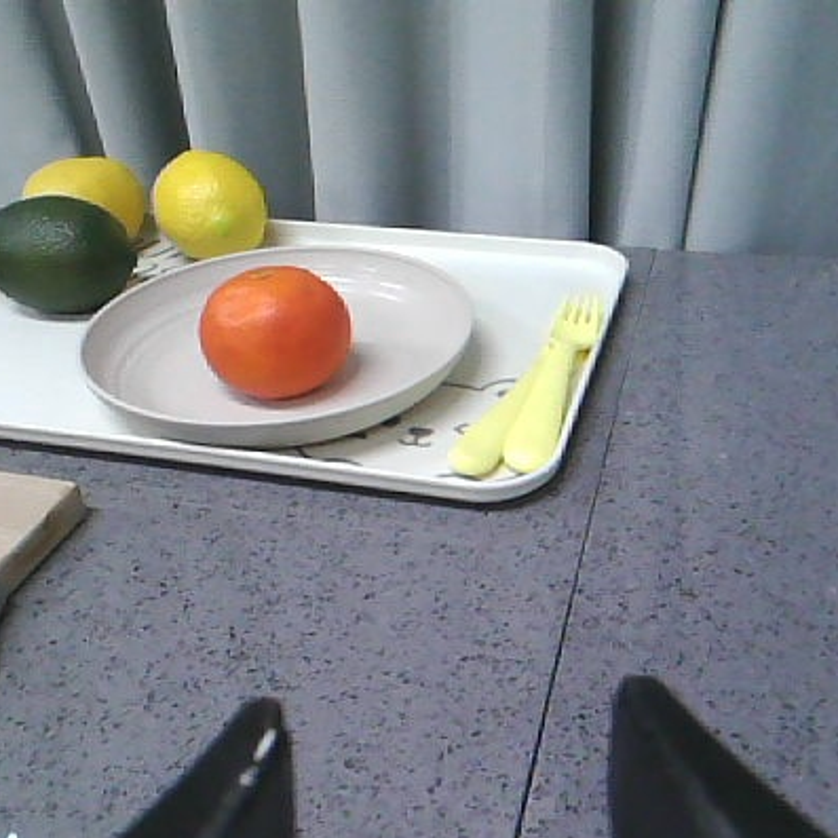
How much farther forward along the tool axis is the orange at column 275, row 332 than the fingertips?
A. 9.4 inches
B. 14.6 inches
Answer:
B
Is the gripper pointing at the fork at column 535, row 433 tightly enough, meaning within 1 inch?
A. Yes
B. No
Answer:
B
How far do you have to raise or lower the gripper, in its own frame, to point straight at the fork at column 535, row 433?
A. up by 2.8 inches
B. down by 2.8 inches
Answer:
B
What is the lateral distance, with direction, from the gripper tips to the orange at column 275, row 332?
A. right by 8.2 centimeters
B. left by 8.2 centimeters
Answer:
B
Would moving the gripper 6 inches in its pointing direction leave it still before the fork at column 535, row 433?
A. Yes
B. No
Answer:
A
